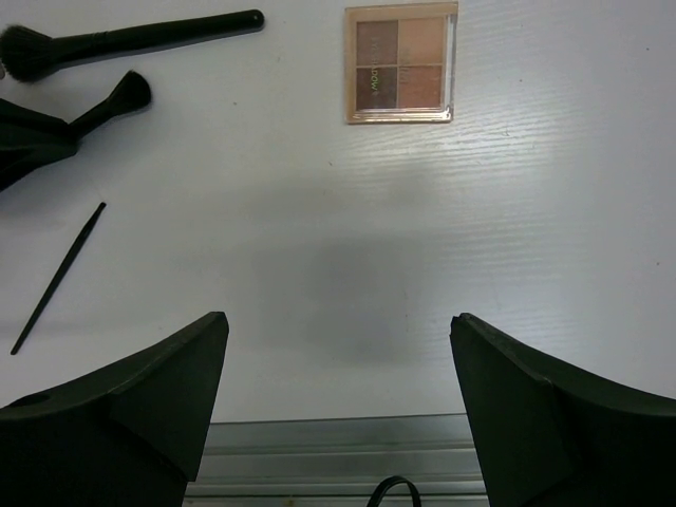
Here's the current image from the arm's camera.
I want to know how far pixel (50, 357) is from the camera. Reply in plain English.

Pixel (50, 357) lies at roughly 346 mm from the camera.

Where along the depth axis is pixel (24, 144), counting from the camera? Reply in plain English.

The camera is separated from pixel (24, 144) by 243 mm.

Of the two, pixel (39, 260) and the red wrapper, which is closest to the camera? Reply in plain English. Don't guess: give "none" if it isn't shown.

none

